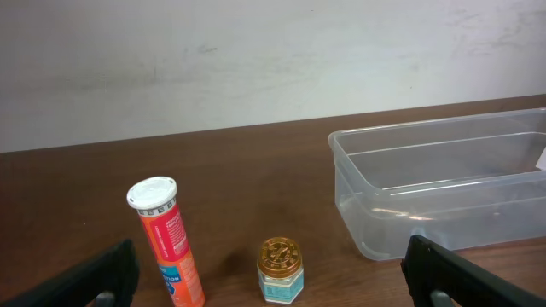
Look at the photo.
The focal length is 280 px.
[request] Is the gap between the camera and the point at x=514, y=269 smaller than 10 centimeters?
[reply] No
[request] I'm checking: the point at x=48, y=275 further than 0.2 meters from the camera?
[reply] Yes
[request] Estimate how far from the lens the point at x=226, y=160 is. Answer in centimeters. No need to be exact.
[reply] 50 centimeters
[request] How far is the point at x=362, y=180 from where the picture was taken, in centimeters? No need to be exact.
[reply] 27 centimeters
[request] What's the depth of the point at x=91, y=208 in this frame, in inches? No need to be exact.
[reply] 16 inches
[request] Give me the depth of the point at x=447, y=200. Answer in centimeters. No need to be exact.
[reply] 26 centimeters
